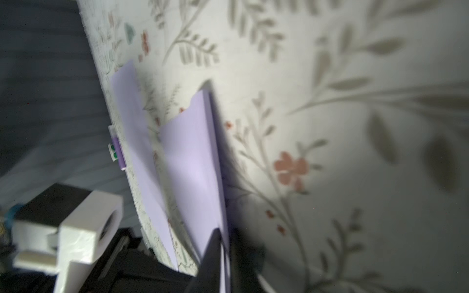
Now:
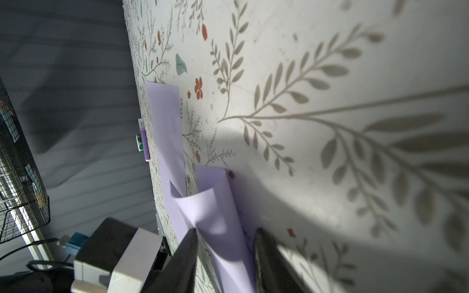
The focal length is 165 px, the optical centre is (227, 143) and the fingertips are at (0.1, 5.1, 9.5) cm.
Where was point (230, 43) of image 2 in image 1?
out of view
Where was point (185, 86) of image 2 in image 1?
[136, 51]
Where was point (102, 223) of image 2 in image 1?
[48, 188]
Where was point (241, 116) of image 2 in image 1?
[177, 38]
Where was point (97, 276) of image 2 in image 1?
[44, 237]
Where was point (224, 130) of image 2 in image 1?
[169, 68]
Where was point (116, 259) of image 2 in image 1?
[64, 215]
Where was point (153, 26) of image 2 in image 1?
[105, 11]
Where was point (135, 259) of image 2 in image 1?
[88, 214]
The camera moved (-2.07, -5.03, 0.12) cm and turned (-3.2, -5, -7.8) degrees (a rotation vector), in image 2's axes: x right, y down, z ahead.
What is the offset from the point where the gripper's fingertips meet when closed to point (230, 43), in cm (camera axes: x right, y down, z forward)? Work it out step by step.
Same point in image 1: out of view, so can't triangulate
Depth ~ 9.0 cm
Right of the camera ~ 0.2 cm
Down from the camera ~ -5.1 cm
From the fingertips = (right, down, depth) - fingertips = (0.2, -5.1, 9.0) - (0.1, 5.1, 9.5) = (0.1, -10.2, -0.5) cm
Would the fingertips close on that exact spot? no
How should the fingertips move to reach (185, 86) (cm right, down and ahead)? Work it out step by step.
Same point in image 1: (136, 51)
Lens distortion: small
Corrected for the turn = (136, 51) rotated by (3.2, 5, 7.8) degrees = (165, 32)
Disparity in y = 32 - 86 = -54 px
Pixels from centre = 32 - 143 = -111 px
Depth = (focal length * move down - pixels from centre * move ahead) / disparity = (165 * (-5.03) - (-111) * 0.12) / (-54) = (-829.95 - (-13.32)) / (-54) = -816.63 / (-54) = 15.1 cm
Right of the camera ~ -3.9 cm
Down from the camera ~ -5.0 cm
From the fingertips = (right, down, depth) - fingertips = (-3.9, -5.0, 15.1) - (0.1, 5.1, 9.5) = (-4.0, -10.1, 5.6) cm
Would the fingertips close on that exact spot? no
